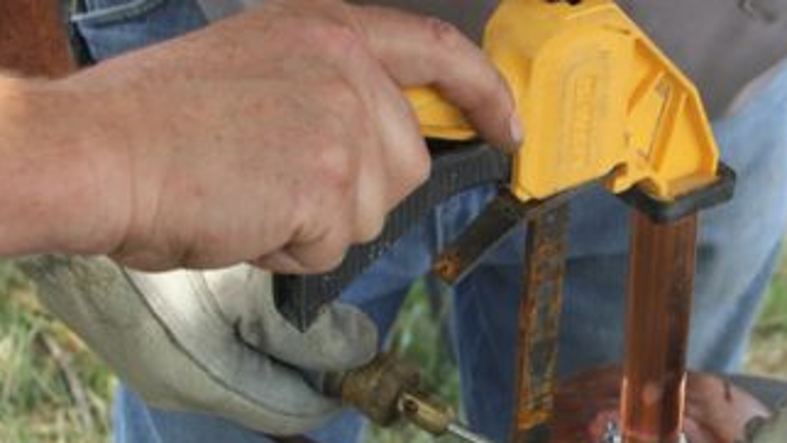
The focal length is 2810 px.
distance camera the yellow clamp at 587,101
Answer in millimetres. Format: JSON
=> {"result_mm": 1192}
Which one is deeper in the image, the surface at 404,126 or the surface at 658,321? Format: JSON
=> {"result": "surface at 658,321"}
What's the camera's distance to the copper pipe (millimetres)? Format: JSON
=> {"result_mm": 1334}
is the surface at 573,55 further away than 500 millimeters from cam
Format: JSON
=> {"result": true}
camera to the surface at 570,45 distance pls
Answer in millimetres. Format: JSON
=> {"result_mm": 1170}
